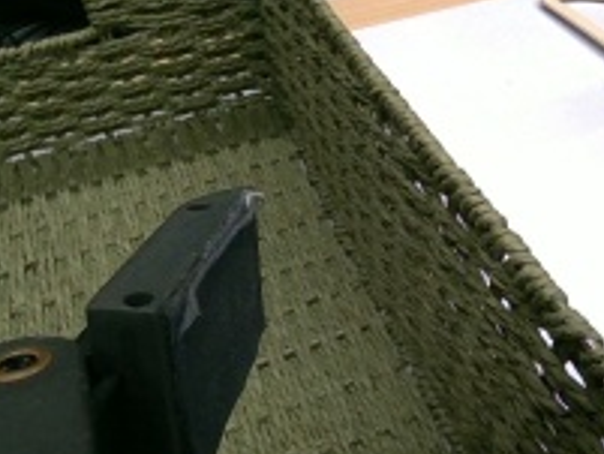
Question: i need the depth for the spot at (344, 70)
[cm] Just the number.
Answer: 24.4

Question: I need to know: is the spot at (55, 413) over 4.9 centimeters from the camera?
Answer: yes

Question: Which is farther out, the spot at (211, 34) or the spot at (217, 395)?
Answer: spot at (211, 34)

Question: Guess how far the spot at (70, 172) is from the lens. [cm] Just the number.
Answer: 38.5

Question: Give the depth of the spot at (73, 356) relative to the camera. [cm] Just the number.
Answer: 7.7

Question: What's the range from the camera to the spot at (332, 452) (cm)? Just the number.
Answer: 24.6

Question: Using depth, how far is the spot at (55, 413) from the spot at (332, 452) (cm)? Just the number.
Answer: 19.3

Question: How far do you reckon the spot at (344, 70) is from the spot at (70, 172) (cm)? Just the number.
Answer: 20.1

